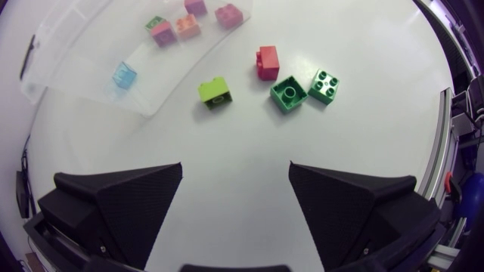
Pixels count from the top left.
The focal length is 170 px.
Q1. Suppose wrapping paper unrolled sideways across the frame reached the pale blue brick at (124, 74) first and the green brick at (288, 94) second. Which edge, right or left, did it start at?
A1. left

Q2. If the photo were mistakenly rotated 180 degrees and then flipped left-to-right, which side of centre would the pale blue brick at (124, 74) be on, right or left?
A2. left

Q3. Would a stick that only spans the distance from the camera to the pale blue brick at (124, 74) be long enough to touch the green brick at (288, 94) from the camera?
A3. no

